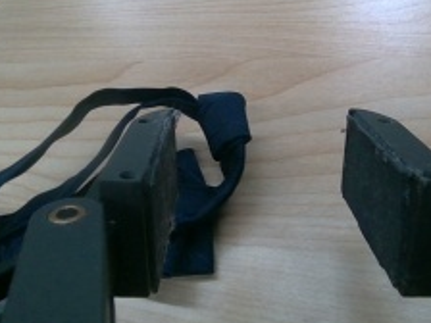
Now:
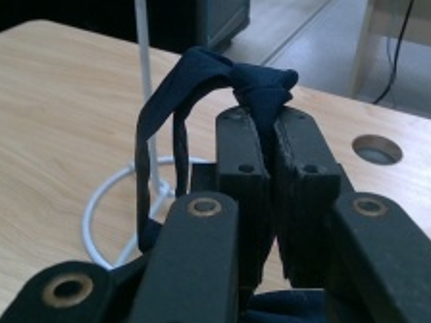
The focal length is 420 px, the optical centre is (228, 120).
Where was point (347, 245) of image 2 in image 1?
on the gripper
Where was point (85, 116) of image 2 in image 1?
out of view
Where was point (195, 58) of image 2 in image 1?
moved
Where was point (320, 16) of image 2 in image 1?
out of view
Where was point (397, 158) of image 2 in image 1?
out of view
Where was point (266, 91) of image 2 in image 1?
moved
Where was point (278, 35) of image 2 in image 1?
out of view
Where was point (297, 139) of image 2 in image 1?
on the gripper
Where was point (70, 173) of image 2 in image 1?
out of view
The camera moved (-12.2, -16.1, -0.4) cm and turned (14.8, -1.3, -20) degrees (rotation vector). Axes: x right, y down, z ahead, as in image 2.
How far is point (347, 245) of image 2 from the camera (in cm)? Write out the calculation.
In image 1: it moves with the camera, so can't triangulate
Estimated depth ≈ 6.6 cm
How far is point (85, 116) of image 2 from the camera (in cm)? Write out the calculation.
In image 1: out of view, so can't triangulate
Estimated depth ≈ 44.6 cm
